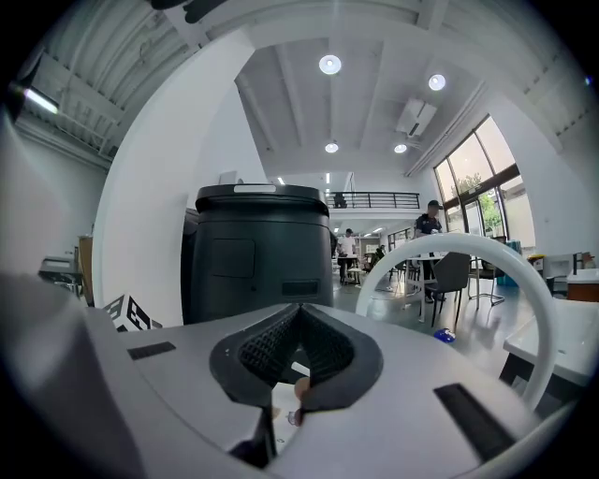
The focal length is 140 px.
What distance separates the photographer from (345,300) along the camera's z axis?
249.0cm

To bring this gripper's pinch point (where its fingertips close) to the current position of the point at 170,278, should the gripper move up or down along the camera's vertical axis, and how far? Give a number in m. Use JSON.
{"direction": "down", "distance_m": 0.074}

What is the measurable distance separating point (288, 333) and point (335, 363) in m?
0.039

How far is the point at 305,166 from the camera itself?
5.714m

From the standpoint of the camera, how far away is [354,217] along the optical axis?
5494mm

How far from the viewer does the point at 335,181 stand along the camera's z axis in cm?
609.2

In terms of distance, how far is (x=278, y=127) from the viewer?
15.043ft

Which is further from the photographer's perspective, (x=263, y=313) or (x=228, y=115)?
(x=228, y=115)

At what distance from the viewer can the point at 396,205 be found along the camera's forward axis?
17.066 ft

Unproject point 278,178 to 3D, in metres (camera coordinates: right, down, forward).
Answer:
(-0.999, -2.688, 6.211)

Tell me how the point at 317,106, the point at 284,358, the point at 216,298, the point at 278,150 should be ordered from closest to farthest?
the point at 284,358 → the point at 216,298 → the point at 317,106 → the point at 278,150

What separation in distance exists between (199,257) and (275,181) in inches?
252.68

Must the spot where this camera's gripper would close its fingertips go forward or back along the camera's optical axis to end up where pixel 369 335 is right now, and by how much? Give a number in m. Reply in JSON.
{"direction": "back", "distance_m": 0.045}

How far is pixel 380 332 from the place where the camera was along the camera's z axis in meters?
0.062

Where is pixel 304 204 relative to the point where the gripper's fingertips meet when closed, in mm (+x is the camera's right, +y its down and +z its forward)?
(22, -158, 348)

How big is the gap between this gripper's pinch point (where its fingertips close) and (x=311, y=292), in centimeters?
35.9

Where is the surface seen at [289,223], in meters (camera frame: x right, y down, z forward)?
(-0.034, -0.044, 0.462)

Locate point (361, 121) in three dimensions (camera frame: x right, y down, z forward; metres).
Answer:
(2.126, -3.980, 3.848)

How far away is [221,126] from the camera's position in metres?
1.629

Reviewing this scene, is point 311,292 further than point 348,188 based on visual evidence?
No

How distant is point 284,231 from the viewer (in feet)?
1.494

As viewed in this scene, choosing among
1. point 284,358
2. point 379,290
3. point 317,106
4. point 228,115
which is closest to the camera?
point 284,358

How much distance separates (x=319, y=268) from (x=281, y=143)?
6.424 meters

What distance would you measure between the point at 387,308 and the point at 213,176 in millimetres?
3216

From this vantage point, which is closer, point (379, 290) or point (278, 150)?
point (379, 290)

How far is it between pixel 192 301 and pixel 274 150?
6699 millimetres

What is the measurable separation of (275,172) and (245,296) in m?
6.277
